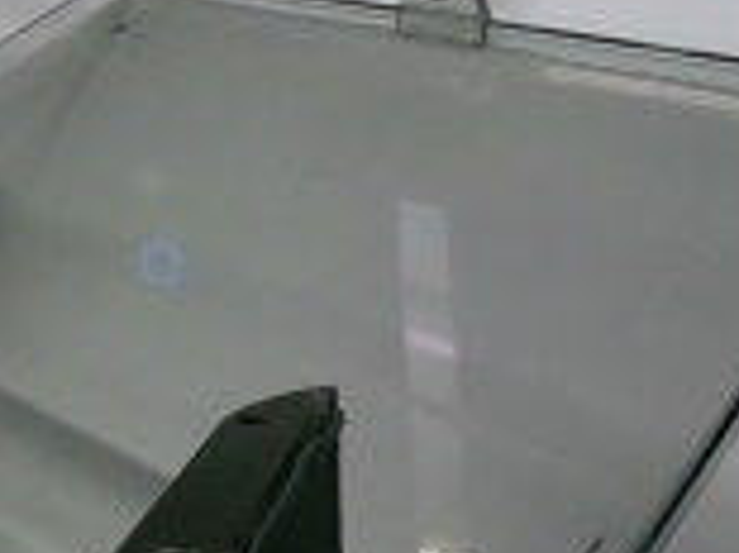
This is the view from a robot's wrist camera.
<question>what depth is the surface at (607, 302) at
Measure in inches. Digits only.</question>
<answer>5.9</answer>
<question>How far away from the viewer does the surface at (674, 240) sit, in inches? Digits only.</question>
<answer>5.9</answer>
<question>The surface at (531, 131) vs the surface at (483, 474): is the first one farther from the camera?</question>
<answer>yes</answer>
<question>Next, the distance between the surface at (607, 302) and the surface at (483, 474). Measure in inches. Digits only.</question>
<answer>1.3</answer>
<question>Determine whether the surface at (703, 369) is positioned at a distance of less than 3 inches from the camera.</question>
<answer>no</answer>
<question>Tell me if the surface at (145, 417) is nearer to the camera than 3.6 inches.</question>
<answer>no</answer>
